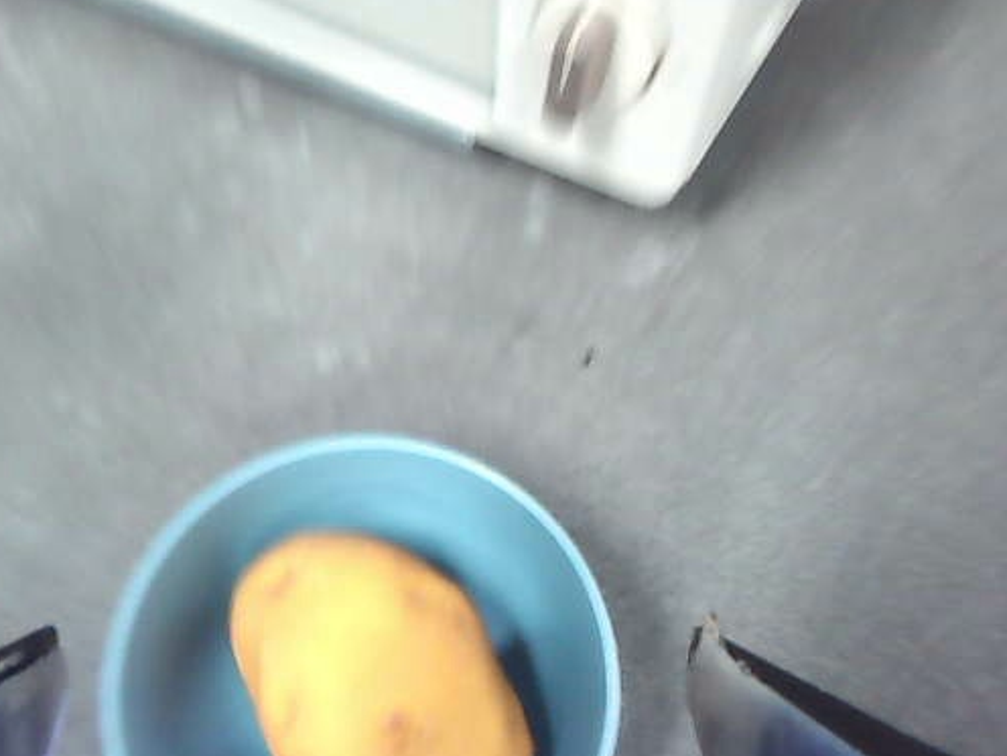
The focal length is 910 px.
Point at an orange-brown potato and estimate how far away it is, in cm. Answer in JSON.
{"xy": [382, 702], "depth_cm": 21.4}
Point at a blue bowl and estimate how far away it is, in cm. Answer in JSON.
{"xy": [169, 691], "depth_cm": 23.7}
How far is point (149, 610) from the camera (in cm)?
23.2
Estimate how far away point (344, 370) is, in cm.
31.1
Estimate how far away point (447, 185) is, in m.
0.34
